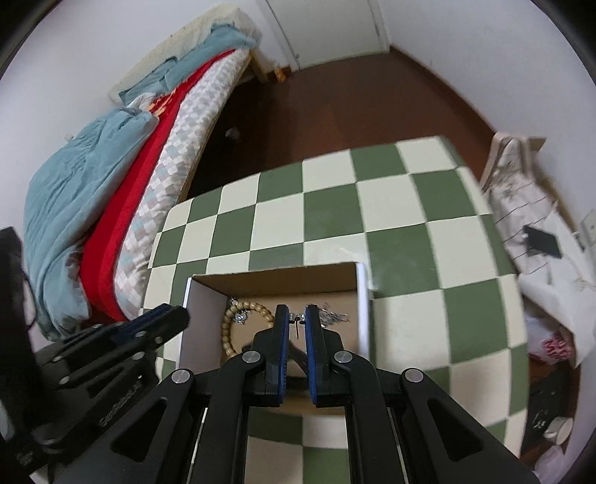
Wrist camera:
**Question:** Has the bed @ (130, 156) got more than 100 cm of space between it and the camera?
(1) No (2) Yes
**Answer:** (1) No

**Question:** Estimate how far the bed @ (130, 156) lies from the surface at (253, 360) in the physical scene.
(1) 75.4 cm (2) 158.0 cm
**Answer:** (1) 75.4 cm

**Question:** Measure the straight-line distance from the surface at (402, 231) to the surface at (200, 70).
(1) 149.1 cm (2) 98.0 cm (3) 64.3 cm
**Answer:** (1) 149.1 cm

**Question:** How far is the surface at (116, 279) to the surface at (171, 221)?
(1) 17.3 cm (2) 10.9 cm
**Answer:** (1) 17.3 cm

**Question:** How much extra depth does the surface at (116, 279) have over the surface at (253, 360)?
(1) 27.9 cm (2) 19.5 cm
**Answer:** (1) 27.9 cm

